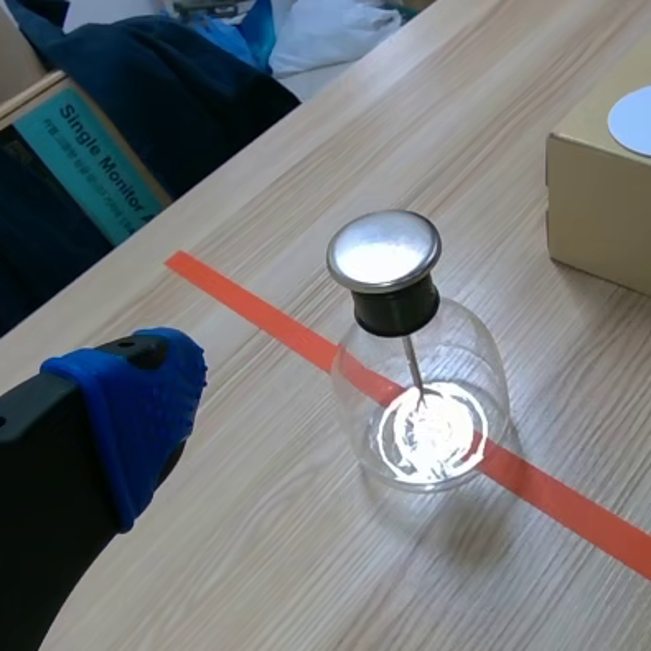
[request] Is the flask more than 2.5 inches in width?
A: Yes B: No
[reply] A
[request] Quick one: depth of the box at column 638, row 221?
A: 15.0 inches B: 8.0 inches
[reply] A
[request] Based on this photo, what's the distance between the box at column 638, row 221 and the flask at column 417, row 369?
A: 6.8 inches B: 67.2 inches C: 31.2 inches D: 14.5 inches
[reply] A
